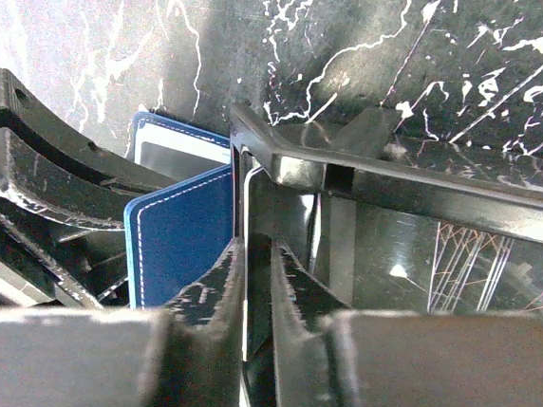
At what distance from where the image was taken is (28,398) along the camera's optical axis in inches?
1.16

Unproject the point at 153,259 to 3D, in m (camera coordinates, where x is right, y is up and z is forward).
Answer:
(-0.043, -0.020, 0.135)

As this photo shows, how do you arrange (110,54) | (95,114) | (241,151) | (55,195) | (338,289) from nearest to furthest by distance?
(55,195), (241,151), (338,289), (110,54), (95,114)

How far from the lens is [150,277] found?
0.136m

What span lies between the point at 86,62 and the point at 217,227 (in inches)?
5.11

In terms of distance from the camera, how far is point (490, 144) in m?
0.143

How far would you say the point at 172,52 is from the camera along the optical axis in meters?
0.183

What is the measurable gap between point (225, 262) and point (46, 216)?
0.053 m

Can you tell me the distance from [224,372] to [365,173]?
2.02 inches

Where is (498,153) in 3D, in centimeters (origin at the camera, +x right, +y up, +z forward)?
(8.2, 1.8, 13.4)

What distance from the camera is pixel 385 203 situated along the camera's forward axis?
0.283ft

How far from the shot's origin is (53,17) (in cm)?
20.4

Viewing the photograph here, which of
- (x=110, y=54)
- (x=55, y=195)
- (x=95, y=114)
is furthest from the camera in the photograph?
(x=95, y=114)

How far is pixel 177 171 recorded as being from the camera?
0.681 feet

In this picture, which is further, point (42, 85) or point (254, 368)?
point (42, 85)

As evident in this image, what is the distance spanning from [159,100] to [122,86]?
0.084ft

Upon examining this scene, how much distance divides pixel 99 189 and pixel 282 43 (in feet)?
0.317

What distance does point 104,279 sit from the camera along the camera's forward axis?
15.2cm

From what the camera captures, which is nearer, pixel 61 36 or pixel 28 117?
pixel 28 117

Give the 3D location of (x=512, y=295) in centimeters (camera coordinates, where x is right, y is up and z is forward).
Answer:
(9.1, -3.5, 14.1)

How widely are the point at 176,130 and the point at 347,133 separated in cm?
11.3

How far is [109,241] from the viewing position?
145 millimetres

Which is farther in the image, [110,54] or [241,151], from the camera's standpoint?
[110,54]
